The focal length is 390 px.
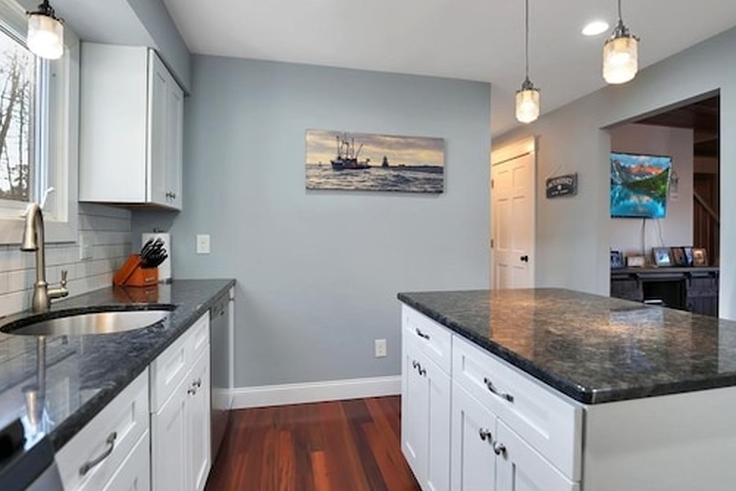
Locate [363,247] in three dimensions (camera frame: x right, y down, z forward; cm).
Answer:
(-3, 1, 287)

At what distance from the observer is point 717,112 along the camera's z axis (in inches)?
137

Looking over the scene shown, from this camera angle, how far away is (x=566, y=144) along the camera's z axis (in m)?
3.64

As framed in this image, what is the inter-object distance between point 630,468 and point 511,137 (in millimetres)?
4109

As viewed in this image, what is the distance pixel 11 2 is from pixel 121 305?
123 cm

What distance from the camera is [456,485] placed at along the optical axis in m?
1.35

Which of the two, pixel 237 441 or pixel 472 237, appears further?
pixel 472 237

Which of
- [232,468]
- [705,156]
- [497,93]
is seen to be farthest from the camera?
[705,156]

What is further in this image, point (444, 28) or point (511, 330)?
point (444, 28)

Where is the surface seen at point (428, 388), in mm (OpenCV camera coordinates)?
(254, 598, 1625)

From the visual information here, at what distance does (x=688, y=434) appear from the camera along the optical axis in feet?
2.77

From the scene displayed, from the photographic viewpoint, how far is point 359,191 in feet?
9.34

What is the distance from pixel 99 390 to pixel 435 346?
3.69 ft

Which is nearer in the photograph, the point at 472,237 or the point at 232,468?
the point at 232,468

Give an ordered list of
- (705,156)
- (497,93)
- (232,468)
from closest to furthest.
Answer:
(232,468), (497,93), (705,156)

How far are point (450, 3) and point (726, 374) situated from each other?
2.00m

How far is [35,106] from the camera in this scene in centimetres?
169

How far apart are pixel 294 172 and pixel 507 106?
7.01 ft

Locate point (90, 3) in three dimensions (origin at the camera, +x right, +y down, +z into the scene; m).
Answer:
(-1.14, -0.99, 1.60)

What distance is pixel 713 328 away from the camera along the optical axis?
1.19 m

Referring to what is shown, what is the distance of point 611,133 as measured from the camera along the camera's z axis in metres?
3.61

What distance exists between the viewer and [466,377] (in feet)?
4.22

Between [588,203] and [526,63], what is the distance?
143 cm
